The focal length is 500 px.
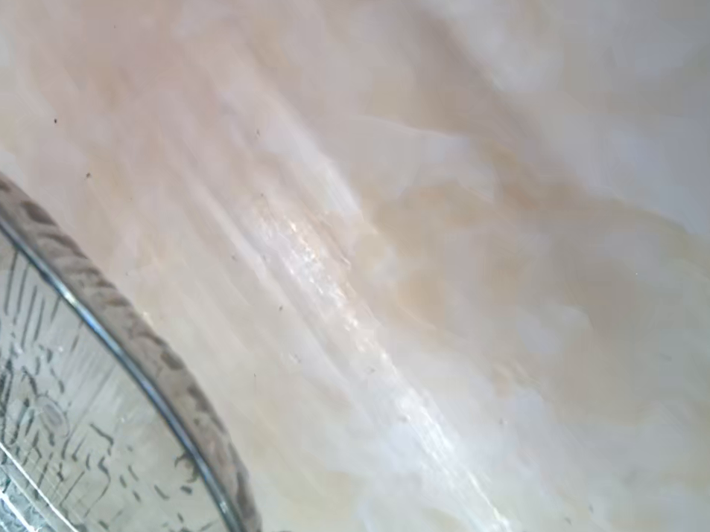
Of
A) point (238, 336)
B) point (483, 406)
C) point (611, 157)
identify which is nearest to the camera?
point (611, 157)

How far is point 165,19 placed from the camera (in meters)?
0.144

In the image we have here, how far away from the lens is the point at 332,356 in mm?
151

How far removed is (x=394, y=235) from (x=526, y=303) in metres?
0.035

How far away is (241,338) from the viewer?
161 mm

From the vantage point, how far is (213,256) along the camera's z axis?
0.157m

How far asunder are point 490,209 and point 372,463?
0.257 ft

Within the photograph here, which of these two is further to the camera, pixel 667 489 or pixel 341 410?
pixel 341 410

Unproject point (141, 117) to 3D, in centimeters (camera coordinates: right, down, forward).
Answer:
(-7.0, -4.5, 15.4)

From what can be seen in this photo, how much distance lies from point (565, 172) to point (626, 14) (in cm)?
3.0

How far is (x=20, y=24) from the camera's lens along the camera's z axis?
16.3cm

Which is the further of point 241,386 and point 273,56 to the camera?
point 241,386

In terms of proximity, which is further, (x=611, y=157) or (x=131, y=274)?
(x=131, y=274)

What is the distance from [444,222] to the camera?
0.133 meters

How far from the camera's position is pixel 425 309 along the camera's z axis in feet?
0.456

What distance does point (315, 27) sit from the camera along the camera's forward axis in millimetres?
132

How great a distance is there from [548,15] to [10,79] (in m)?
0.179

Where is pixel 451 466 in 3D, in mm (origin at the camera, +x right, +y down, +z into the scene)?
(25, 53, 146)

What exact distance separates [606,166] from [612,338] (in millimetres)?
37

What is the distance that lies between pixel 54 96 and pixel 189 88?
0.061m

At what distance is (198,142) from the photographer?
0.150 m

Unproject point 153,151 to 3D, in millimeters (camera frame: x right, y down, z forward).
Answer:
(-67, -35, 156)

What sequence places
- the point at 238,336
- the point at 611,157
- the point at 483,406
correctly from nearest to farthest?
1. the point at 611,157
2. the point at 483,406
3. the point at 238,336
